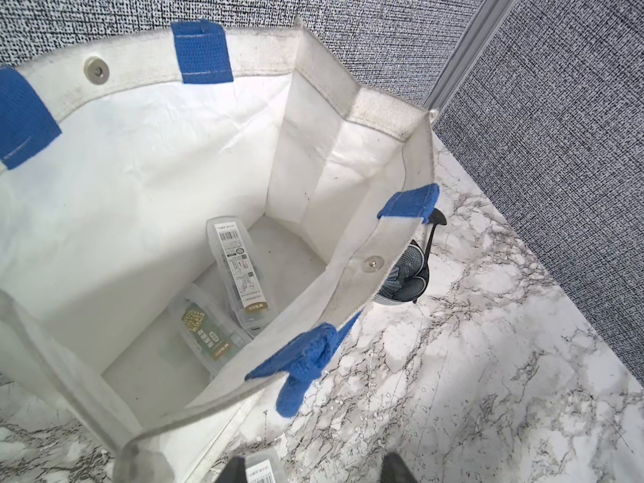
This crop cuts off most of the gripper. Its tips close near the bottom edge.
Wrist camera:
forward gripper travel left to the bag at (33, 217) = 4.9 in.
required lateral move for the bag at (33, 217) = Left.
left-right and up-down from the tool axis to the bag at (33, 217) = Left by 6.4 in and up by 1.4 in.
